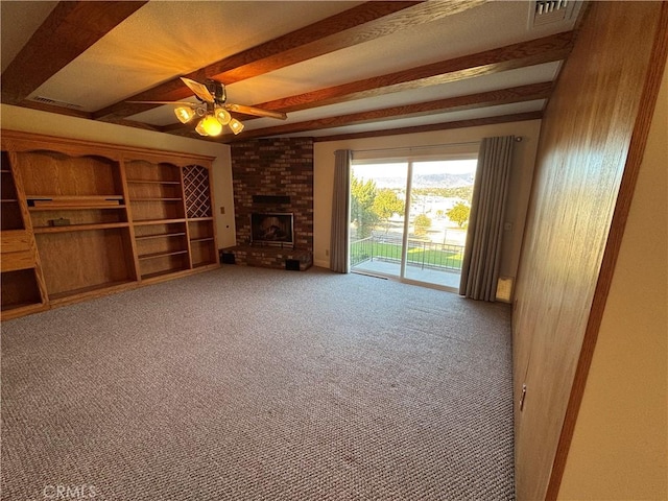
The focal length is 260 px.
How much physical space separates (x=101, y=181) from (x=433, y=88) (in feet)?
14.8

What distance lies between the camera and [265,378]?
7.01 ft

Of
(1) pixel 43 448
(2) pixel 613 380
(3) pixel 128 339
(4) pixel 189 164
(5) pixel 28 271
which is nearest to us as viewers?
(2) pixel 613 380

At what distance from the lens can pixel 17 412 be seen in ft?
5.74

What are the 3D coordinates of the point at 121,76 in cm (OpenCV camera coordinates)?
(-194, -159, 240)

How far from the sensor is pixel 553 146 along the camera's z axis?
74.9 inches

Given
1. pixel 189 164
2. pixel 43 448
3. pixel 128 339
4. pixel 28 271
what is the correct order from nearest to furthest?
pixel 43 448 → pixel 128 339 → pixel 28 271 → pixel 189 164

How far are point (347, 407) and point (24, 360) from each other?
282 centimetres

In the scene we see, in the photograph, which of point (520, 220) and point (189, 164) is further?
point (189, 164)

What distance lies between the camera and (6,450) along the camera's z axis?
1.51 m

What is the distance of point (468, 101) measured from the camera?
9.02 ft

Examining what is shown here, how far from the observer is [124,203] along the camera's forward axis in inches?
151

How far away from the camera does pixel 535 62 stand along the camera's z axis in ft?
6.09

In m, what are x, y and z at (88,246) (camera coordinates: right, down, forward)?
(-3.53, -0.05, 3.78)

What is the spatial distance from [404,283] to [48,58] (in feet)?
14.9

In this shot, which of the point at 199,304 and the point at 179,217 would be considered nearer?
the point at 199,304

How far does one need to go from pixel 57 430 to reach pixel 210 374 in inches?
34.8

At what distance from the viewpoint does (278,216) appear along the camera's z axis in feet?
17.7

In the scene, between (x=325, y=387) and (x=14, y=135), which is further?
(x=14, y=135)

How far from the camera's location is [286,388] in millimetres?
2027

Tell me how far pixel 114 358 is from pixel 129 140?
332 cm

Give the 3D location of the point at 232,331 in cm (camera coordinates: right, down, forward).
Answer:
(-110, 87, 283)

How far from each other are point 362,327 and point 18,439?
8.60 feet
